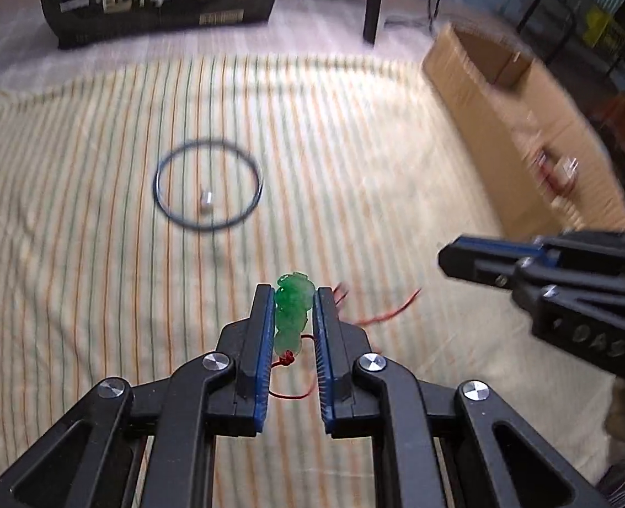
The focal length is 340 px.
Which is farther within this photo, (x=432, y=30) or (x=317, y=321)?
(x=432, y=30)

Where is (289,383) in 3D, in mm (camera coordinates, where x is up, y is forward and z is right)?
(-72, 179, -12)

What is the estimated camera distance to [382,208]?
236 millimetres

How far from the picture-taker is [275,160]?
9.08 inches

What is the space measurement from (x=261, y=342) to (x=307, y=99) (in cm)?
22.7

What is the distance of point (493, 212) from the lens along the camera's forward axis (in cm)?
26.4

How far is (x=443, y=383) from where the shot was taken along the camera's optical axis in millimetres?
199

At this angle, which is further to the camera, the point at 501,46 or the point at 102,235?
the point at 501,46

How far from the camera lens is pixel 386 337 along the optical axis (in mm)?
201

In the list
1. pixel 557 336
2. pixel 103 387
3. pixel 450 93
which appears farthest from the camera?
pixel 450 93

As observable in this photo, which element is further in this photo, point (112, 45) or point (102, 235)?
point (112, 45)

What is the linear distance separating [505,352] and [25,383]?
0.31 meters

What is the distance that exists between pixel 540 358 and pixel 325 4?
45.7cm

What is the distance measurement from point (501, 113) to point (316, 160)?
15.5 centimetres

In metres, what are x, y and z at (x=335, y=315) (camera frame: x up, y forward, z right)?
(-0.020, 0.108, 0.007)

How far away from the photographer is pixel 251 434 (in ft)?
0.24

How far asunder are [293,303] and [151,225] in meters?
0.12

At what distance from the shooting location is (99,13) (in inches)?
8.20

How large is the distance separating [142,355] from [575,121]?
1.545ft

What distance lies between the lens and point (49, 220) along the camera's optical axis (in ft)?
0.55

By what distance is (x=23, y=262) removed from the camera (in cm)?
15.3

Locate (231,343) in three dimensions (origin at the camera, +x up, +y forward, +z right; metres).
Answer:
(-0.026, 0.092, -0.022)

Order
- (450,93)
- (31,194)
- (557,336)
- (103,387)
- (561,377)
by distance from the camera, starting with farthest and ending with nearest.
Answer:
(450,93) → (561,377) → (31,194) → (557,336) → (103,387)
